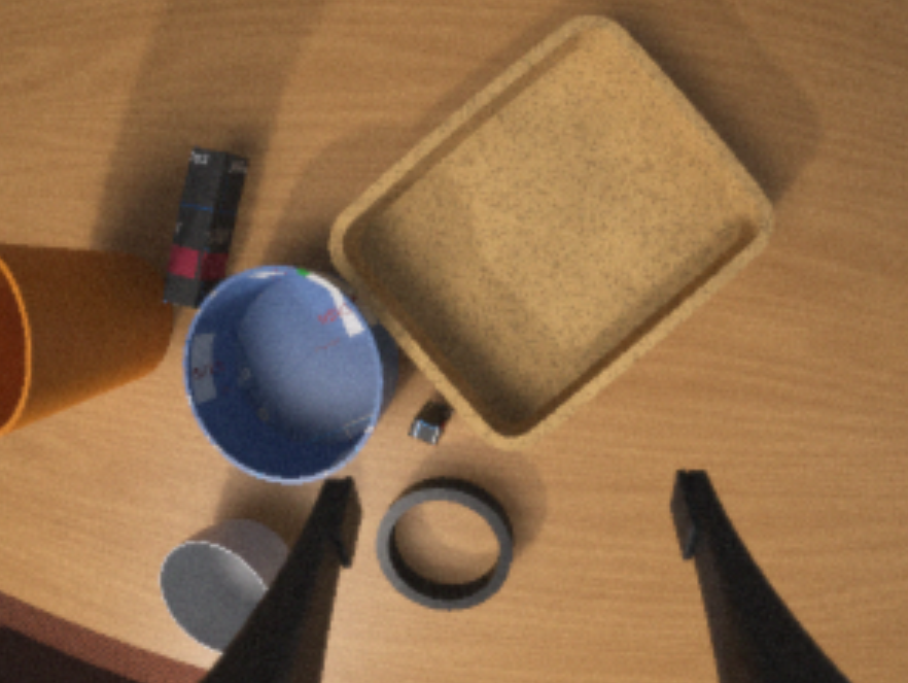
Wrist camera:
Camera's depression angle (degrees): 80
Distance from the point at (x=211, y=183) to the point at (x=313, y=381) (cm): 15.0
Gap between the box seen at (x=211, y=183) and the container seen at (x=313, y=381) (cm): 1.5
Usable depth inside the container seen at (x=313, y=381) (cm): 6.1
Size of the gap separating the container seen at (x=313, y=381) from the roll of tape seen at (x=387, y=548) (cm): 4.4
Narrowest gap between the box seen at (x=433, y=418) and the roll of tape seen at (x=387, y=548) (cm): 3.7
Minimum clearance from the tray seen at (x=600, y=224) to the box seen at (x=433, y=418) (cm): 1.3
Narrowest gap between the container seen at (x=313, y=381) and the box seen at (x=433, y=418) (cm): 1.9
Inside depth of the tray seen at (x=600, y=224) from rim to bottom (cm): 3.8
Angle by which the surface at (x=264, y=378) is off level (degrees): 0
